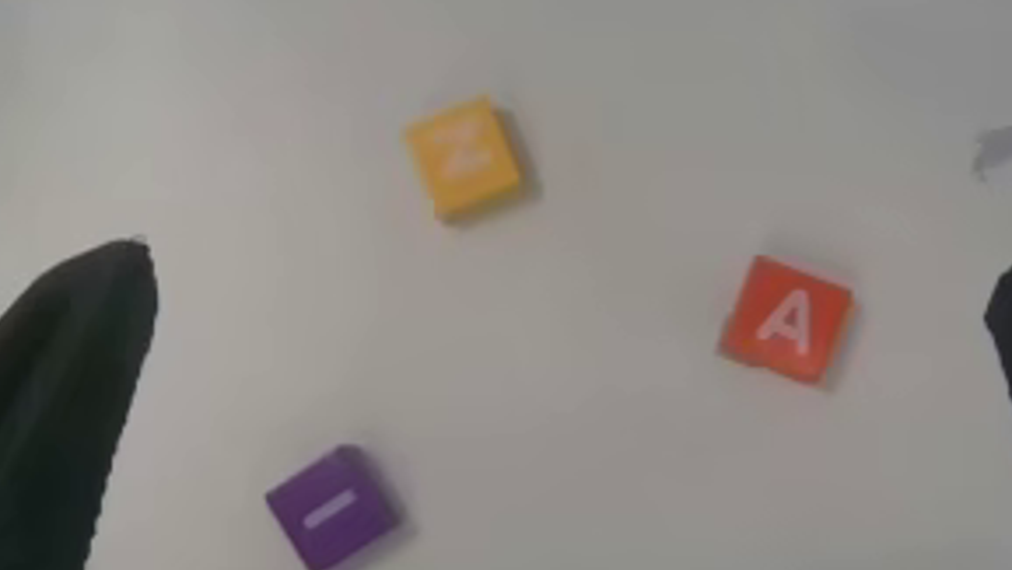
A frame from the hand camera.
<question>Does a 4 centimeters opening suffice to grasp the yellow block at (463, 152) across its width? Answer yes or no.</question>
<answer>yes</answer>
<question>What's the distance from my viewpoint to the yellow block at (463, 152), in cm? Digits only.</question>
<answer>34.9</answer>
